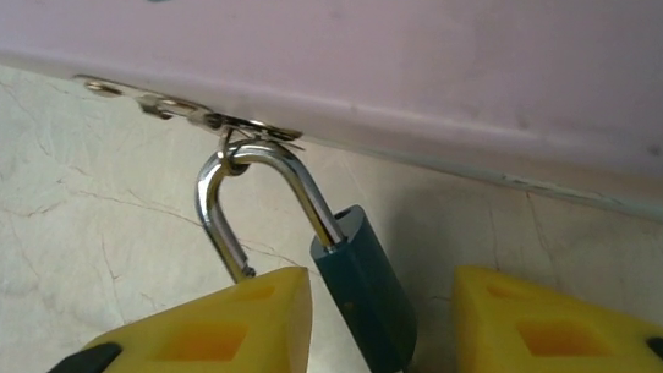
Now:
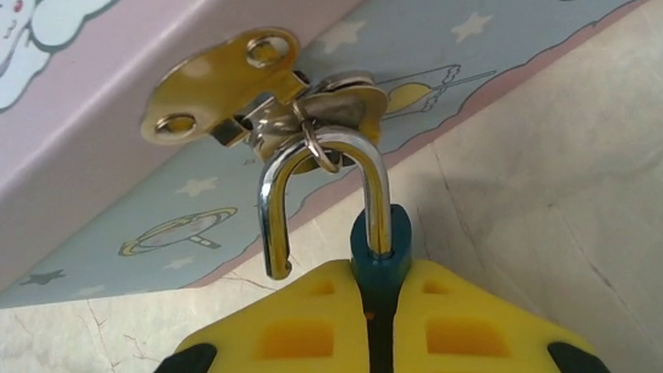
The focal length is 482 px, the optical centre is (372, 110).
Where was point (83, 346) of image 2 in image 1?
[93, 295]
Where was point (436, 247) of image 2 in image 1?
[506, 256]
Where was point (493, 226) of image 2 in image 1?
[576, 245]
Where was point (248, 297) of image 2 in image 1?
hidden
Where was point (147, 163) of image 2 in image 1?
moved
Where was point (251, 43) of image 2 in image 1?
moved
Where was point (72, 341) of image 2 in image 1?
[81, 288]
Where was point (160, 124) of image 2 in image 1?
moved
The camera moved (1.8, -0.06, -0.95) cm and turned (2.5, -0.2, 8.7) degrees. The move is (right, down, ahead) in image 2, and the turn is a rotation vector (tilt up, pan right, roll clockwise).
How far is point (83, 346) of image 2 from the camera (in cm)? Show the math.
Same point in image 1: (93, 295)
Lens distortion: small
Corrected for the turn = (93, 295) rotated by (-2.5, 0.2, -8.7) degrees = (123, 360)
Shift in x = 123 - 83 = 40 px
Pixels from centre = 123 - 372 = -249 px
Depth = (focal length · move right - pixels from centre · move ahead) / shift = (482 · 1.8 - (-249) · (-0.95)) / 40 = (867.6 - 236.55) / 40 = 631.05 / 40 = 15.8 cm
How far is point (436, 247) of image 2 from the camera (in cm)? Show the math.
Same point in image 1: (506, 256)
Lens distortion: small
Corrected for the turn = (506, 256) rotated by (-2.5, 0.2, -8.7) degrees = (532, 257)
Shift in x = 532 - 436 = 96 px
Pixels from centre = 532 - 372 = 160 px
Depth = (focal length · move right - pixels from centre · move ahead) / shift = (482 · 1.8 - 160 · (-0.95)) / 96 = (867.6 - (-152)) / 96 = 1019.6 / 96 = 10.6 cm
